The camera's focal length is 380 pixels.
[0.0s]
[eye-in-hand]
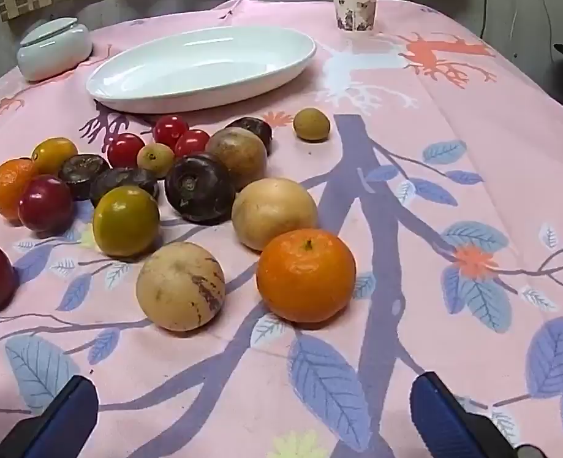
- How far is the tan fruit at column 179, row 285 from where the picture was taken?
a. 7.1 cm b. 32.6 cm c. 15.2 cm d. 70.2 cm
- c. 15.2 cm
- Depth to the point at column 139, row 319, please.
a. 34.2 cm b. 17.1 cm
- b. 17.1 cm
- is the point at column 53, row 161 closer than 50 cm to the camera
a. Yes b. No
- a. Yes
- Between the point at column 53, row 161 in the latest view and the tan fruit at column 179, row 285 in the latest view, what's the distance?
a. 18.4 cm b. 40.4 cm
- a. 18.4 cm
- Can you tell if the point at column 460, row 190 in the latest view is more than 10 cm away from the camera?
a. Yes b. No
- a. Yes
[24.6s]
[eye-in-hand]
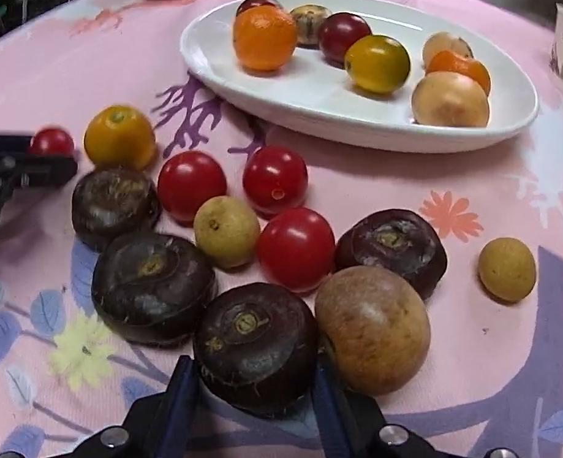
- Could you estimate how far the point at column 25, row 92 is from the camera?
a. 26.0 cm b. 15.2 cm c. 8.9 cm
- a. 26.0 cm
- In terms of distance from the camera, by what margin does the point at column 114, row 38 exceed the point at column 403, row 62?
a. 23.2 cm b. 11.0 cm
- b. 11.0 cm
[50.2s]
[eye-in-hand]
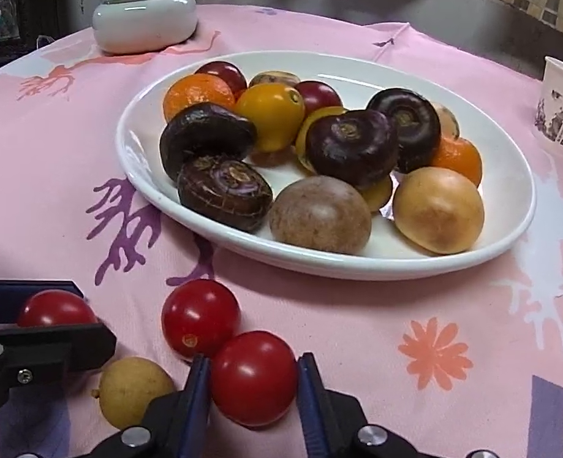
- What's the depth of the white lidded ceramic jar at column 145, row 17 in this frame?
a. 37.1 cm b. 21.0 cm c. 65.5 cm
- a. 37.1 cm
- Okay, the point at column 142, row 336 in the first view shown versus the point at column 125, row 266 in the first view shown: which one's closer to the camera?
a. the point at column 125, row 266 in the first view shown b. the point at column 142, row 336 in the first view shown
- b. the point at column 142, row 336 in the first view shown
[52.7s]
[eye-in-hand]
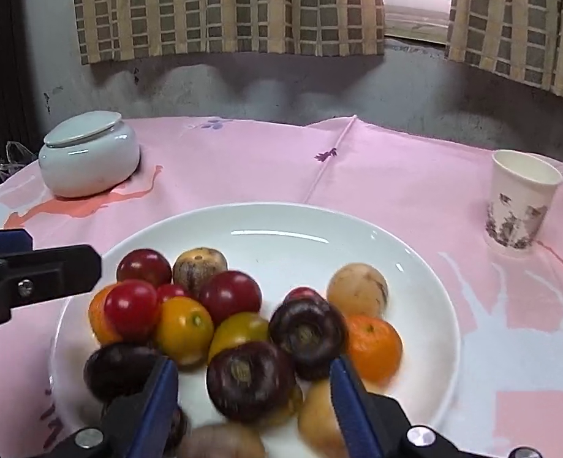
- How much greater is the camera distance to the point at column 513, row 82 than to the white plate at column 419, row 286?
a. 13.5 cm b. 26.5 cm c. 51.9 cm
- c. 51.9 cm
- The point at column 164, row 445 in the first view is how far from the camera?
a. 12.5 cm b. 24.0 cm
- a. 12.5 cm
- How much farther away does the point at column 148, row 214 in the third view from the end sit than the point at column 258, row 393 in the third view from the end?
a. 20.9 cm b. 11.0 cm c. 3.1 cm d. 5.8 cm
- d. 5.8 cm
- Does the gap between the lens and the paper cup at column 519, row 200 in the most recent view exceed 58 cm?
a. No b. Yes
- a. No
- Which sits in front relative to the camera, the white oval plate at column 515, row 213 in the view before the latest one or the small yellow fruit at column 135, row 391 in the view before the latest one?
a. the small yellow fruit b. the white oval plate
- a. the small yellow fruit
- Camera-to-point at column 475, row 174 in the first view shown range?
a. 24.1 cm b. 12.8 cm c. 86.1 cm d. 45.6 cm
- a. 24.1 cm
